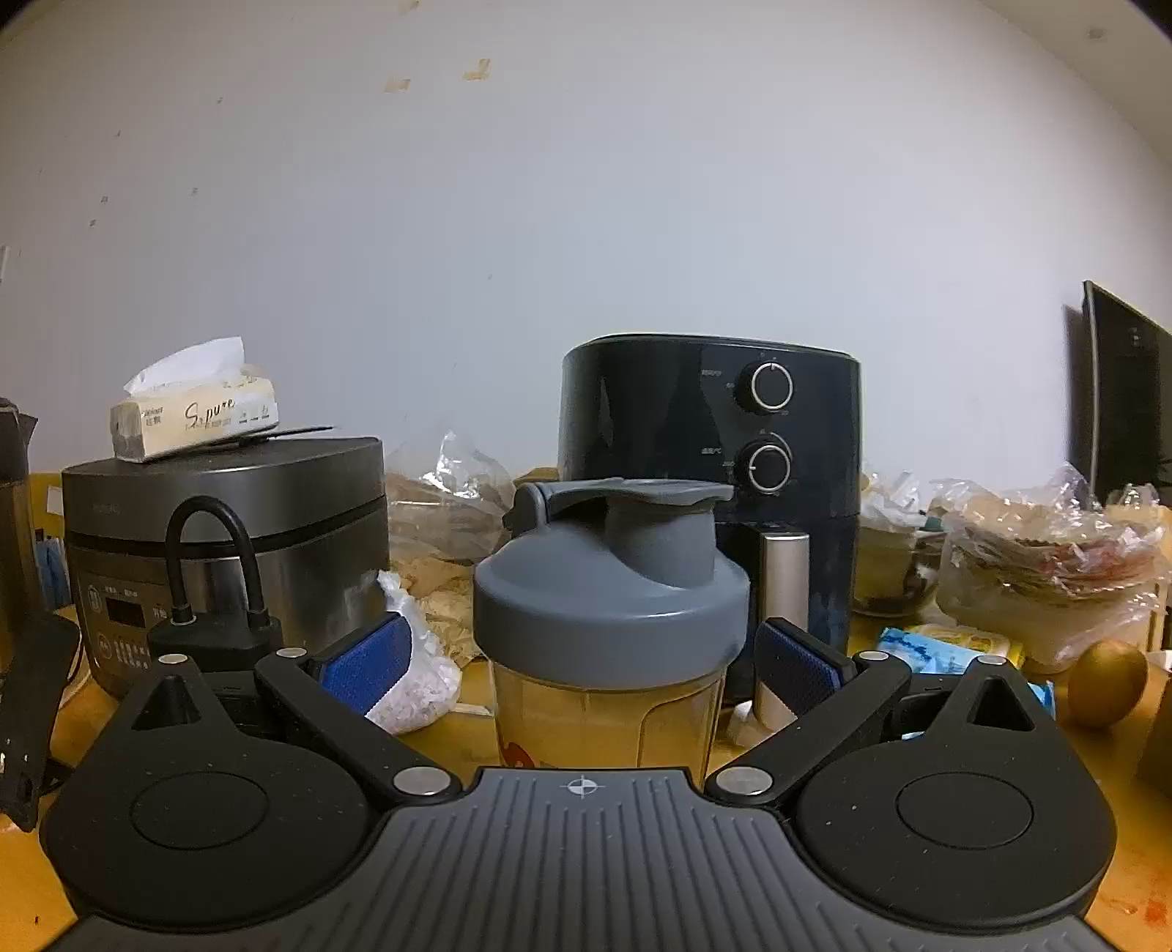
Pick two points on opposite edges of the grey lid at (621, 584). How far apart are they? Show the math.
Real size: about 8.6 cm
Edges: (474, 584), (748, 584)
Size in pixels = 748 - 474 = 274 px
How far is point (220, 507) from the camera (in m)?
0.22
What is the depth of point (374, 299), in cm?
74.9
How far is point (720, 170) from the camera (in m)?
0.77
